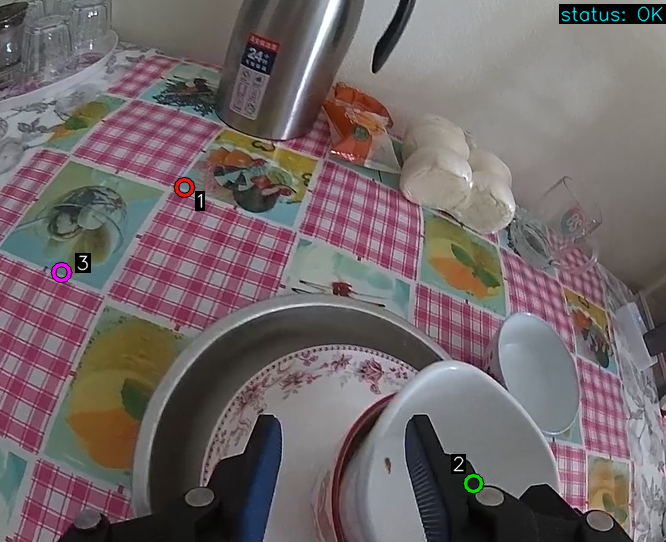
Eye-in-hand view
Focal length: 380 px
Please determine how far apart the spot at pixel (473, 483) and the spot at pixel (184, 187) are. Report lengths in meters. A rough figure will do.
0.33
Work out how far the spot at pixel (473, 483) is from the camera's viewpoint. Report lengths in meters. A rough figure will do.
0.08
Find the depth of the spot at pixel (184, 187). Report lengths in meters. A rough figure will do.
0.33
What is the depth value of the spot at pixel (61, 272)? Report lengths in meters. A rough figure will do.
0.24
